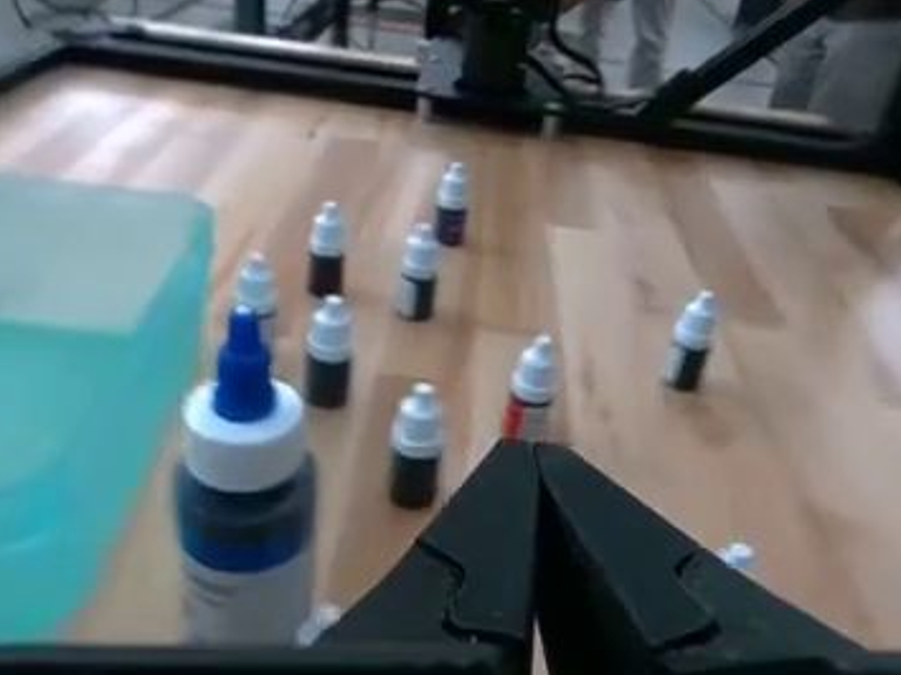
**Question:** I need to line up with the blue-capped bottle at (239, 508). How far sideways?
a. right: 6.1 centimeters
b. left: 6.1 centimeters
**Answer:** b

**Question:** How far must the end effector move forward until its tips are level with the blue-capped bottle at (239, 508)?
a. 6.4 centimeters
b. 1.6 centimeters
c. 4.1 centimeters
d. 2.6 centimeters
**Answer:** a

